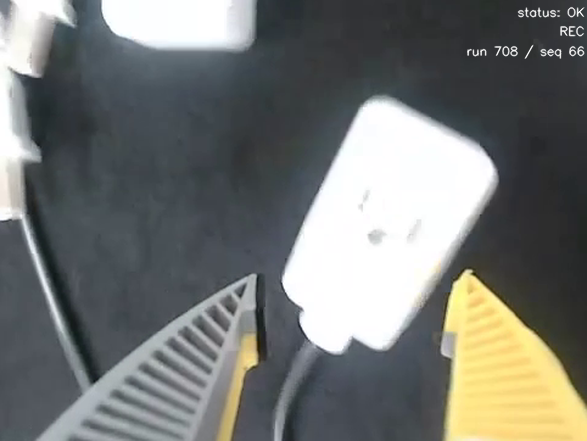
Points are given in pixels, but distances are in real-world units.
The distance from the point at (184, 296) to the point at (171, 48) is 6.7 cm.
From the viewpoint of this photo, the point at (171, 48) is 14.4 cm away.
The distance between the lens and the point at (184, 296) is 15.5 cm.
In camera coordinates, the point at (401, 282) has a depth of 12.0 cm.
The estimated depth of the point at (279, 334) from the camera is 15.0 cm.
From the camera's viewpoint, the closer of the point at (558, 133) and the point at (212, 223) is the point at (558, 133).
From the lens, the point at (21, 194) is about 15.0 cm away.
